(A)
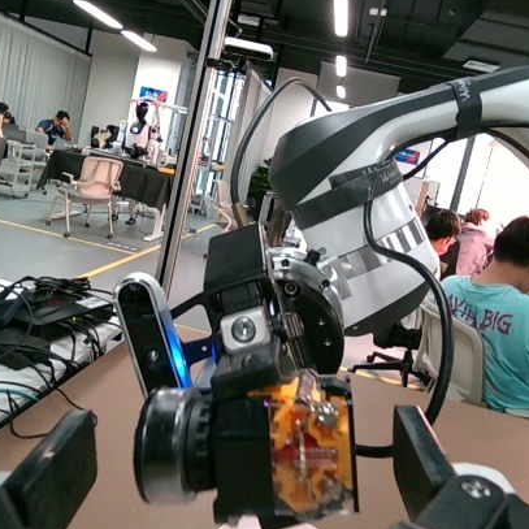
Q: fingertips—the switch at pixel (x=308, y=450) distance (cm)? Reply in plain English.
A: That's about 6.9 cm.
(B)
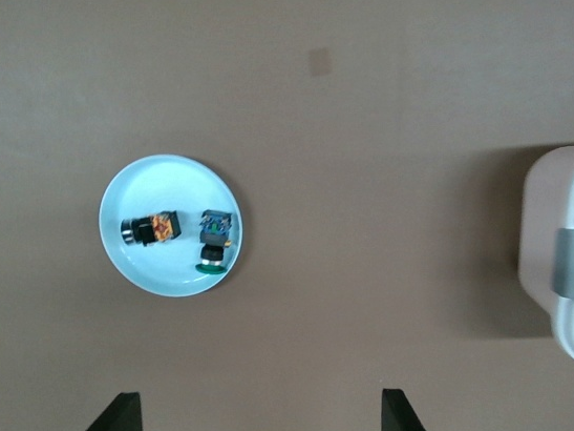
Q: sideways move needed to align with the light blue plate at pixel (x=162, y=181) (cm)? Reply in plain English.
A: Probably 15.3 cm left.
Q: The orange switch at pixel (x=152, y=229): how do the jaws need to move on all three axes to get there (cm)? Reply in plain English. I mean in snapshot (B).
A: Travel 16.2 cm left, 5.0 cm up and 34.9 cm forward.
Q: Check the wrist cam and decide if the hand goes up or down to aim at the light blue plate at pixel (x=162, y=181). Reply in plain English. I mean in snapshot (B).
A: Move the hand up.
